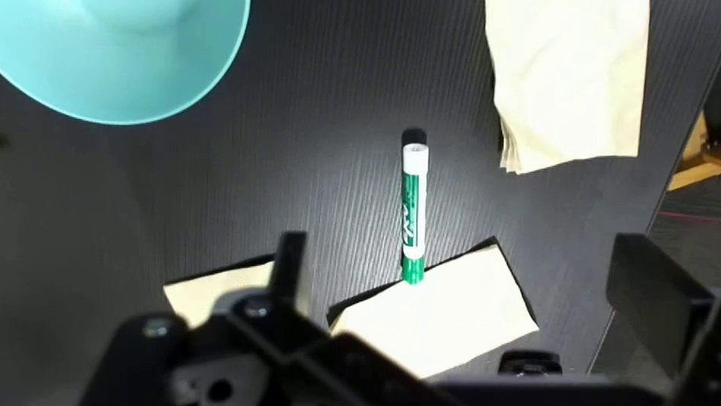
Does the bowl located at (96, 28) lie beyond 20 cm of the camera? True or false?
True

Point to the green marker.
(415, 219)

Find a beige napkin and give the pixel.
(443, 319)

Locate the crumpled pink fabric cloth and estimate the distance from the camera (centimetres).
No crumpled pink fabric cloth in view, so I can't say.

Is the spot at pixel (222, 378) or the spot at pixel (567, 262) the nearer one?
The spot at pixel (222, 378)

